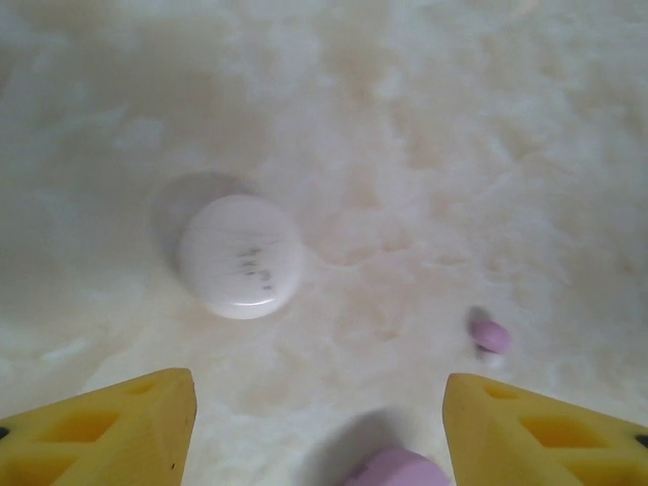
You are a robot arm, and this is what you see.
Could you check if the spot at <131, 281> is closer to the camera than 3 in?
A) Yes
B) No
B
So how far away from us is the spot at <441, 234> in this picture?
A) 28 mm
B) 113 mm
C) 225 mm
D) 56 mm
C
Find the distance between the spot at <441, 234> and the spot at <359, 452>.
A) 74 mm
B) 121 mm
B
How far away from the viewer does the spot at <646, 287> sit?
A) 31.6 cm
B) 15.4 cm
A
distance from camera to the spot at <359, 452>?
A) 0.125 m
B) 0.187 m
B
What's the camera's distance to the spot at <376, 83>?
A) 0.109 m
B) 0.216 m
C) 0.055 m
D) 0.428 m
B
